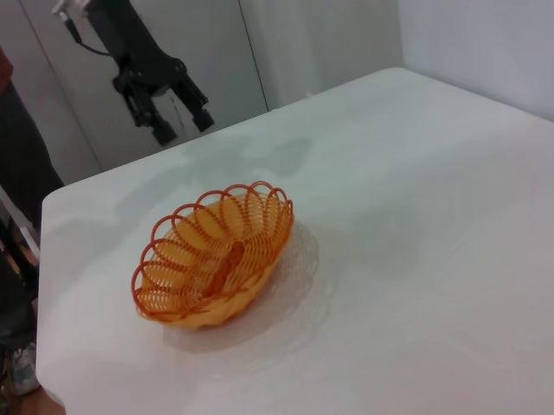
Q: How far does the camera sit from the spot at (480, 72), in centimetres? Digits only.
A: 72.3
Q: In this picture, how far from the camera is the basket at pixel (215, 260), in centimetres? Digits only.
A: 50.4
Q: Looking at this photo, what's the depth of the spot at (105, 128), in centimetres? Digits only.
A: 199.3
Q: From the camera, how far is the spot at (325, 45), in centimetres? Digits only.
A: 124.0
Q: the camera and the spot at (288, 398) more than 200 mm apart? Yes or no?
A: Yes
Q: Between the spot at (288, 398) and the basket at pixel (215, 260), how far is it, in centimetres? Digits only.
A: 17.6
